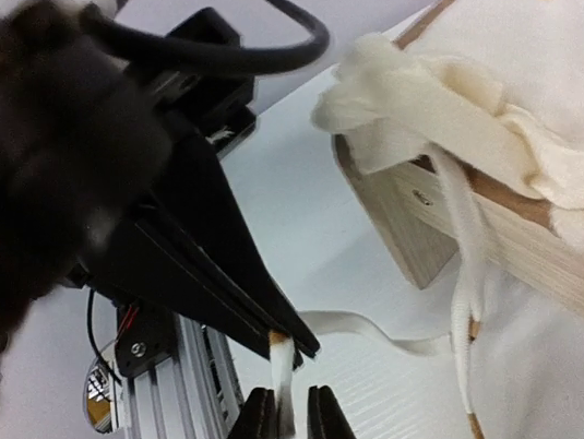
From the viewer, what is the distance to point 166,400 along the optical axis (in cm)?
27.3

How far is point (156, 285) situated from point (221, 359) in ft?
0.70

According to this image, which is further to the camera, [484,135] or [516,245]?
[516,245]

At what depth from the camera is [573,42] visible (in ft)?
0.28

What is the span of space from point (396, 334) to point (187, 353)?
0.567 ft

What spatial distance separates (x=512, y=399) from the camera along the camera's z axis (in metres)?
0.17

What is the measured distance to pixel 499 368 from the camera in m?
0.18

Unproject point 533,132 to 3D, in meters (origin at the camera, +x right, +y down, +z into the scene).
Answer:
(0.069, -0.024, 0.090)

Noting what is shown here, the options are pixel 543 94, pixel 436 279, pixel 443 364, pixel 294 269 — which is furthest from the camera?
pixel 294 269

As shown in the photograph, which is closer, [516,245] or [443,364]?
[516,245]

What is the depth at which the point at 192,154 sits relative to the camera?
0.10 meters

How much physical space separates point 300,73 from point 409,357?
1.287 feet

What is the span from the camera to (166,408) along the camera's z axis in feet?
0.88

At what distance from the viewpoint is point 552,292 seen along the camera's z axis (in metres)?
0.12

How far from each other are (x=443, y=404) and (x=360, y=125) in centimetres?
16.9

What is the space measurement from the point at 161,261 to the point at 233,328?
3.0 cm

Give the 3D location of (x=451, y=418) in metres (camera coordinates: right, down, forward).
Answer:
(0.090, 0.114, 0.181)

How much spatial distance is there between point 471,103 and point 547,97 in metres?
0.04

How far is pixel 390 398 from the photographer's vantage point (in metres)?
0.21

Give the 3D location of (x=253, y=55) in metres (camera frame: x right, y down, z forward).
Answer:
(-0.008, -0.036, 0.076)

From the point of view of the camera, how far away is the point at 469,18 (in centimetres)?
11.0

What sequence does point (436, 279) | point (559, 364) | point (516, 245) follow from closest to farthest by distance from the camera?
point (516, 245) → point (559, 364) → point (436, 279)

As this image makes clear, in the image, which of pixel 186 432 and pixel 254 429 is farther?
pixel 186 432
